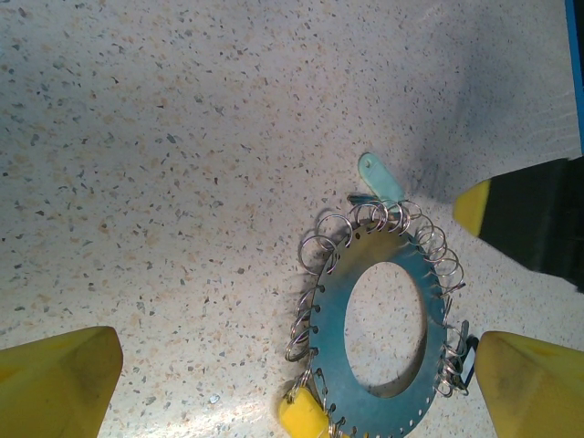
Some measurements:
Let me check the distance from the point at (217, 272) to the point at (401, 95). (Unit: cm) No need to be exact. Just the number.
20
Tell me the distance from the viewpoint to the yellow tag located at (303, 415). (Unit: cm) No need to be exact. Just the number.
19
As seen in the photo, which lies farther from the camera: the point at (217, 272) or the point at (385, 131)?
point at (385, 131)
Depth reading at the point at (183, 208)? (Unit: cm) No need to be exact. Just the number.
17
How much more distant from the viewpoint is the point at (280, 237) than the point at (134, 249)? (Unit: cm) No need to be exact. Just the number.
4
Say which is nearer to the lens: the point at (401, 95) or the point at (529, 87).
point at (401, 95)
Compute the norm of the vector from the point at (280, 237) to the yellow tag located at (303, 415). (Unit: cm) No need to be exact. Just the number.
10
